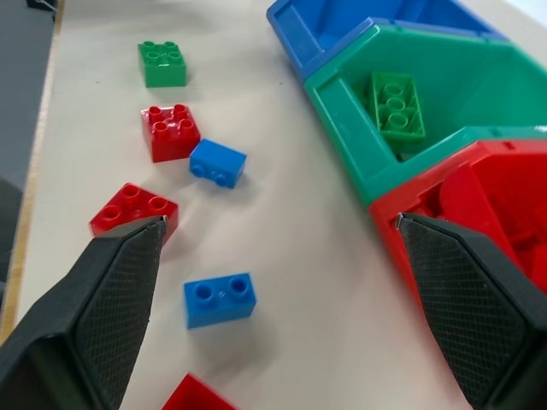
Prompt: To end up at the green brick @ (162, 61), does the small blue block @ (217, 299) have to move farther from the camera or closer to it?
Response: Farther

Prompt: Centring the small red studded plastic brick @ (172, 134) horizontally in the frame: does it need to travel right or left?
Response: Right

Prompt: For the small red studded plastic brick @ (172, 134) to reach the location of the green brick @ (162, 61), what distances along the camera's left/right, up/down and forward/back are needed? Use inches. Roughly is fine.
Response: 1 inch to the left, 3 inches up, 2 inches forward

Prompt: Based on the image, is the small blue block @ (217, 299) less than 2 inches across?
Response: Yes

